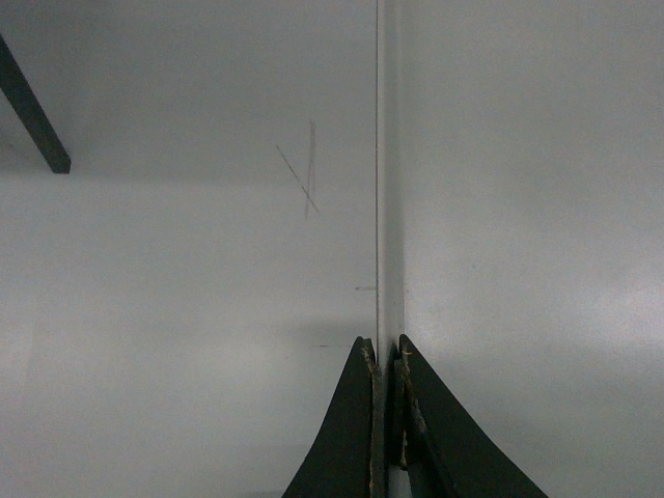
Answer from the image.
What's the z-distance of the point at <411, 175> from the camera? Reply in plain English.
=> It's roughly 0.120 m from the lens.
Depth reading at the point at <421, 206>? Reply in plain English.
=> About 0.118 m from the camera.
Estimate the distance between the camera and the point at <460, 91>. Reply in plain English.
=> 0.129 m, roughly.
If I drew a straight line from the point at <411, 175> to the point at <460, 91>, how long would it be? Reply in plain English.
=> Close to 0.033 m.
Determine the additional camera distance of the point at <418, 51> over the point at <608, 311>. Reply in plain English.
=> The point at <418, 51> is 0.021 m farther back.
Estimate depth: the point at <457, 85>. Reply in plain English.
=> It's about 0.129 m away.
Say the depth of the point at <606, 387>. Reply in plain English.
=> Approximately 0.105 m.
